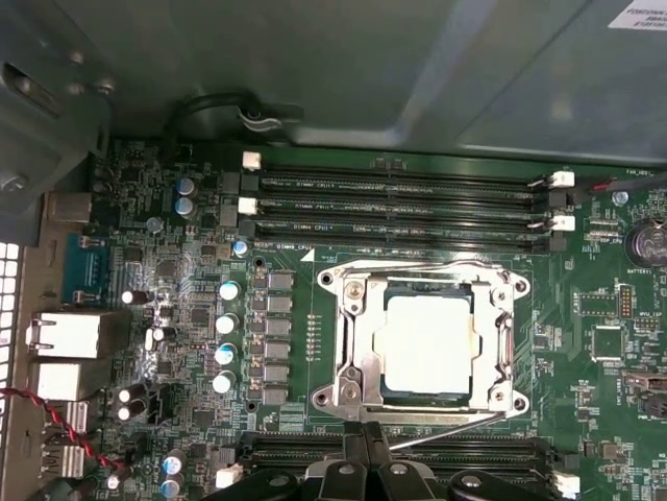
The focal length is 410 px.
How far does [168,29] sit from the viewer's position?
11.8 cm

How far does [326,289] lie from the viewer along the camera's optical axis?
194 mm

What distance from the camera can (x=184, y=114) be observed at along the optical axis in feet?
0.521

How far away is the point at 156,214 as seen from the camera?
193 mm

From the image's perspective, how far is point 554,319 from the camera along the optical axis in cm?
20.0

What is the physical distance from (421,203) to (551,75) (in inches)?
3.15

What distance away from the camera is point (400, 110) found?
0.545 feet

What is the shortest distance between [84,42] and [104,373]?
0.430ft

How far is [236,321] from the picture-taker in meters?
0.187

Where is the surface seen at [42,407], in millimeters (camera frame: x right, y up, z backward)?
(-118, -62, -165)

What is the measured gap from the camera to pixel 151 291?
190 millimetres

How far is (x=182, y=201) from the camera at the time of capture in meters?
0.186

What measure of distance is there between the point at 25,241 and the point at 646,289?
27.8 cm

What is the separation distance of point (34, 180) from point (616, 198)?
0.817 feet

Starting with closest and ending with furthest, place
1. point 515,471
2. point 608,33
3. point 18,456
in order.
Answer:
point 608,33 < point 18,456 < point 515,471

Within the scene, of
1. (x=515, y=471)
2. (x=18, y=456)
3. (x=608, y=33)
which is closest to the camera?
(x=608, y=33)

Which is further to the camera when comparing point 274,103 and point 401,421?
point 401,421

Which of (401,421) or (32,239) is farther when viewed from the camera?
(401,421)

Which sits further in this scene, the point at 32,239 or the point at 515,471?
the point at 515,471

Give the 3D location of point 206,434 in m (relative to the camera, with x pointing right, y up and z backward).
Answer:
(-0.058, -0.081, -0.187)

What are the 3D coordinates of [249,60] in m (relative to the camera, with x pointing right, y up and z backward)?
(-0.028, 0.064, -0.135)

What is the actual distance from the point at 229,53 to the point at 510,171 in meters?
0.141

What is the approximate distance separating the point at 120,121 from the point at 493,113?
6.20 inches
